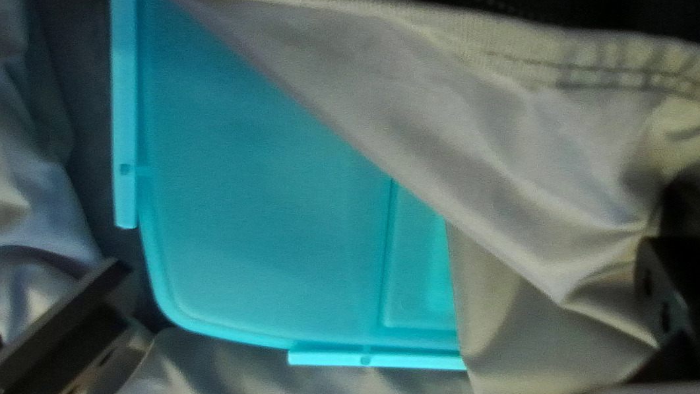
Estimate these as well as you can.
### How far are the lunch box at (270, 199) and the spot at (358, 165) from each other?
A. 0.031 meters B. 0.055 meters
A.

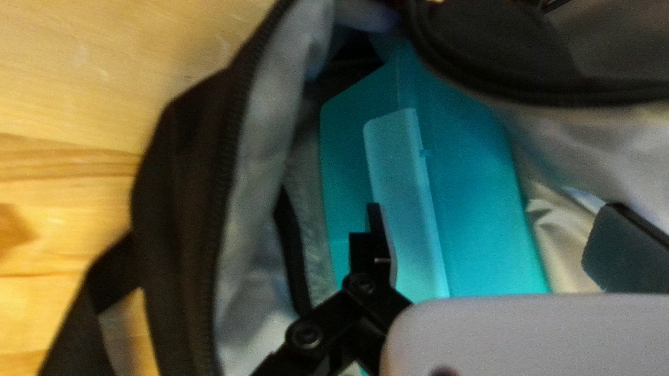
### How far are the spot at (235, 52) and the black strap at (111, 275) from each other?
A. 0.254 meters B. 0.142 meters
B.

